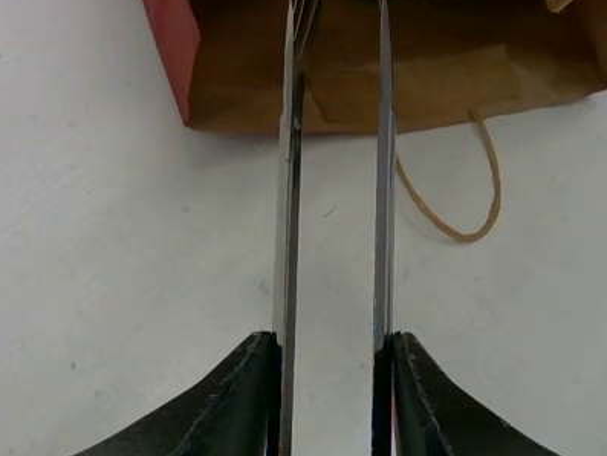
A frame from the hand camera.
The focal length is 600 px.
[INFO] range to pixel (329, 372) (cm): 31.6
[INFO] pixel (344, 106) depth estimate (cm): 39.1
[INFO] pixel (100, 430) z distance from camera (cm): 28.9
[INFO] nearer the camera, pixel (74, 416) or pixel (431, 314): pixel (74, 416)
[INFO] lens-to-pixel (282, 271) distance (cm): 33.0
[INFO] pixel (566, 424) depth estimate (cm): 32.0
